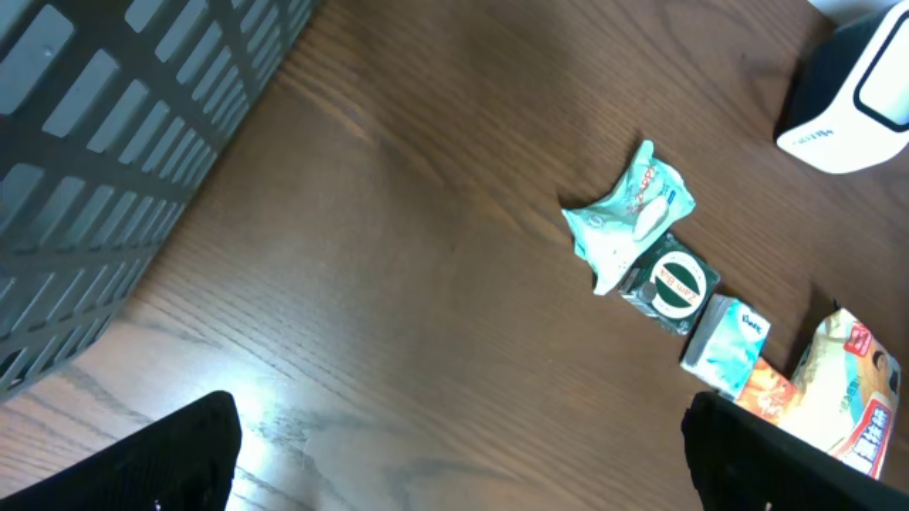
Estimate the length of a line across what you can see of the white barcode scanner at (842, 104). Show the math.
Physical size ≈ 13.0 cm
Opposite edges: (842, 27), (842, 172)
Size in the image = 172 - 27 = 145 px
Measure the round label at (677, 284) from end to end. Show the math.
Physical size ≈ 5.6 cm
Opposite edges: (677, 251), (677, 318)
Size in the image = 318 - 251 = 67 px
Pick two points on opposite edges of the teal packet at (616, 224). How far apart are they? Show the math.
Physical size ≈ 11.0 cm
Opposite edges: (579, 256), (678, 171)
Size in the image = √((678 - 579)² + (256 - 171)²) = 130 px
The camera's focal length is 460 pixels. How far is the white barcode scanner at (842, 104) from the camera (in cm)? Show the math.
Distance = focal length × physical size / size in the image = 460 × 13.0 / 145 = 41.2 cm
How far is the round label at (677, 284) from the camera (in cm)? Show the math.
Distance = focal length × physical size / size in the image = 460 × 5.6 / 67 = 38.4 cm
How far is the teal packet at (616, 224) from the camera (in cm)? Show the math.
Distance = focal length × physical size / size in the image = 460 × 11.0 / 130 = 38.9 cm
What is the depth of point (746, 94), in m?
0.431
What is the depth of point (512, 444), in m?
0.376
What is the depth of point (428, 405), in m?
0.360
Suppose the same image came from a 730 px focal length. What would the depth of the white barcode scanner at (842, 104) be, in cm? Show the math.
Distance = focal length × physical size / size in the image = 730 × 13.0 / 145 = 65.4 cm
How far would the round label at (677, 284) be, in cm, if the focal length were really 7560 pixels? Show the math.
Distance = focal length × physical size / size in the image = 7560 × 5.6 / 67 = 631.9 cm
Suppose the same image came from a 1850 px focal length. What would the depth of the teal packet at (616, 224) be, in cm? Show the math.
Distance = focal length × physical size / size in the image = 1850 × 11.0 / 130 = 156.5 cm
